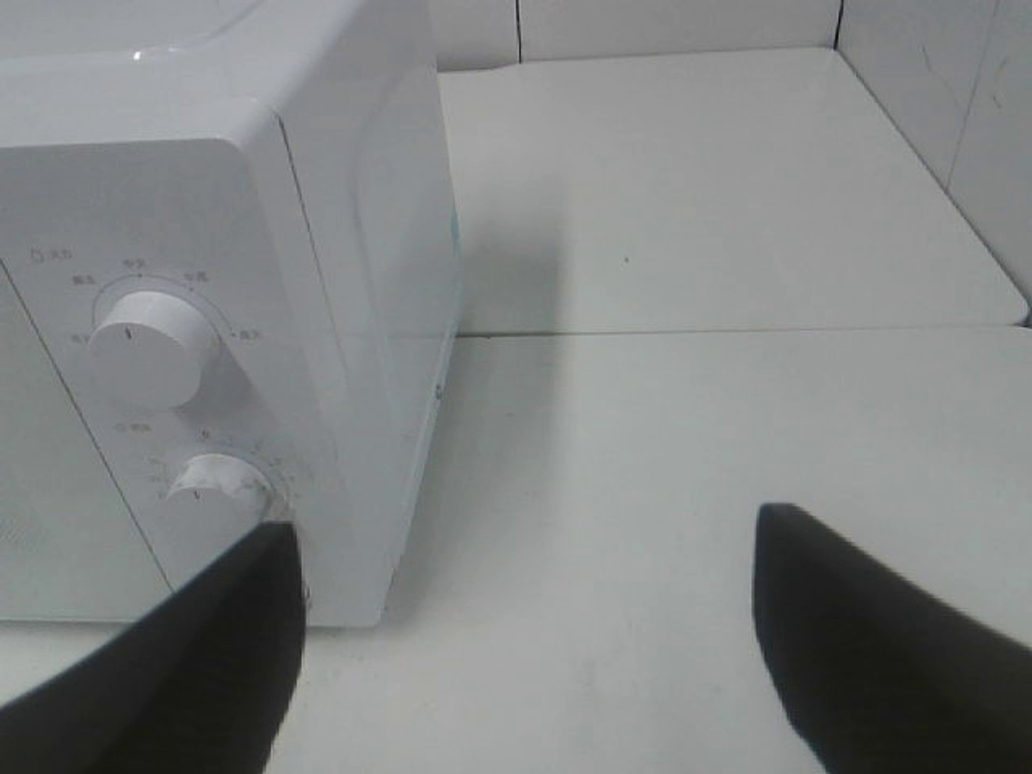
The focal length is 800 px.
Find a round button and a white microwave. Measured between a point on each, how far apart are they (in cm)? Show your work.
Round button: at (155, 345), depth ≈ 22.7 cm
White microwave: at (231, 253), depth ≈ 22.5 cm
Offset in the image plane ≈ 3.3 cm
Depth offset = 22.7 - 22.5 = 0.2 cm
Straight-line distance = √(offset in the image plane² + depth offset²) = √(3.3² + 0.2²) = 3.3 cm
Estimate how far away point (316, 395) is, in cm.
25.8
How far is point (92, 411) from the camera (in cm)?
25.9
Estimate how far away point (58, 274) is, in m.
0.231
